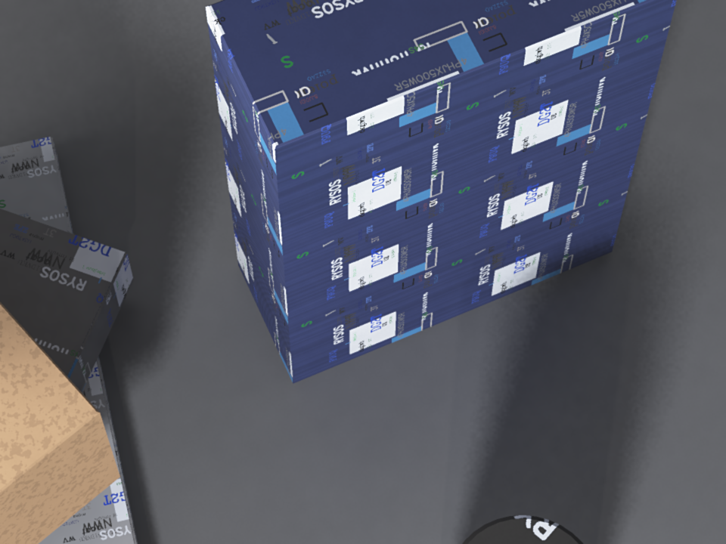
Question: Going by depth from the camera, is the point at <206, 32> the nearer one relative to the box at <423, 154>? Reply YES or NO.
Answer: NO

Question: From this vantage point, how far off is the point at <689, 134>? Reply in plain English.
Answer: Approximately 101.0 cm.

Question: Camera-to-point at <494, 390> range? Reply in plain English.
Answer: 95.7 cm, roughly.

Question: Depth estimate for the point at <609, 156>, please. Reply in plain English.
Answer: The depth is 88.4 cm.

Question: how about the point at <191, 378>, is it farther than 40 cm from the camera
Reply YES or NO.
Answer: YES

